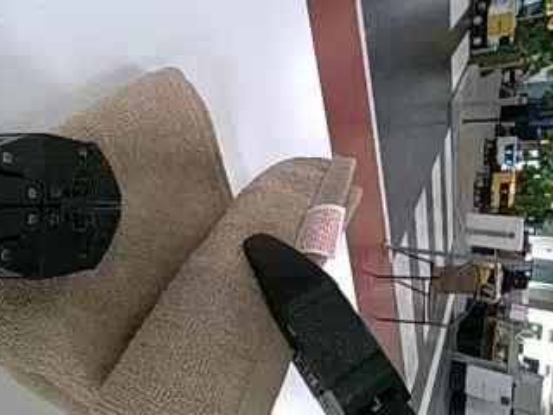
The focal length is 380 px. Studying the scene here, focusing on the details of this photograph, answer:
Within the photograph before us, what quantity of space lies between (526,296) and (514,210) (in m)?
1.90

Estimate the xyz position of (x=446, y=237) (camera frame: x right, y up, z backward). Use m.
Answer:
(2.833, -0.507, -6.498)

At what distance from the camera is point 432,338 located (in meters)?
5.85

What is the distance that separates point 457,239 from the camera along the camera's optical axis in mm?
7271

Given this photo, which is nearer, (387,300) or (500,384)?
(387,300)

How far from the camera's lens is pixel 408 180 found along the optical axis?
426.2 centimetres

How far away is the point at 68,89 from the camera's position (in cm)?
19.4

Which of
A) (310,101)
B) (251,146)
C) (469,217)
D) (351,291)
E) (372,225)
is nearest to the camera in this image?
(251,146)

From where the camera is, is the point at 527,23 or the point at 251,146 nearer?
the point at 251,146

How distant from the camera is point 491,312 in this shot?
8.30 metres

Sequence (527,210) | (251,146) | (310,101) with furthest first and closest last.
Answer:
(527,210)
(310,101)
(251,146)

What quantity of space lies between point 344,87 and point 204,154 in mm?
2487

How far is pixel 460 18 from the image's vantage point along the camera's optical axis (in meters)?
6.60

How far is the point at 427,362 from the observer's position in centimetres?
560.0

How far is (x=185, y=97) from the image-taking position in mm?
250

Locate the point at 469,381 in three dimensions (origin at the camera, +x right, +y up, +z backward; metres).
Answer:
(3.547, -3.217, -7.193)

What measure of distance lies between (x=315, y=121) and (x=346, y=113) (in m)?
2.31

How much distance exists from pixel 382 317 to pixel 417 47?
292.6 centimetres

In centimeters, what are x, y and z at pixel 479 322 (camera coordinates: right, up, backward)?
(420.7, -239.6, -811.7)

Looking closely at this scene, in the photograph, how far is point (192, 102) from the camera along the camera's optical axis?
255mm

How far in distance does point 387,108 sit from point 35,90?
355.2 centimetres

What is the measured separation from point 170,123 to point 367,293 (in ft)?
10.57

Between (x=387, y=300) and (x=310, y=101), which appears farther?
(x=387, y=300)
